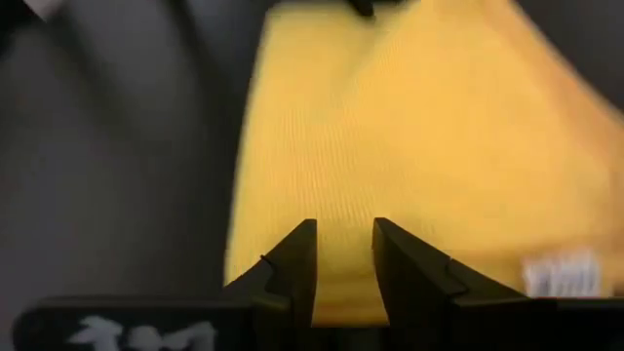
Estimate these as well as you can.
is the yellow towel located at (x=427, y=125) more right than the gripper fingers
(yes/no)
Yes
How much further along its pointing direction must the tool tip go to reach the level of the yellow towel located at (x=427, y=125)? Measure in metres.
0.064
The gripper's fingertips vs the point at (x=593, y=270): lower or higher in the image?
Higher
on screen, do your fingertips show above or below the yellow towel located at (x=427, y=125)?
Below
